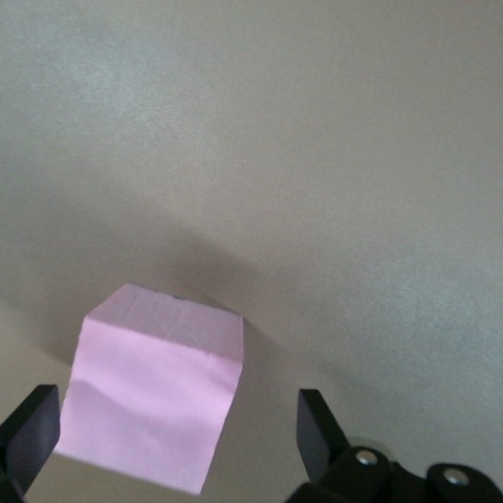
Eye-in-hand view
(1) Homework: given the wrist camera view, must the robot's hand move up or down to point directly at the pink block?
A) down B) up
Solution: B
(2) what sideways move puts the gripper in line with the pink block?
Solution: left 0.3 inches
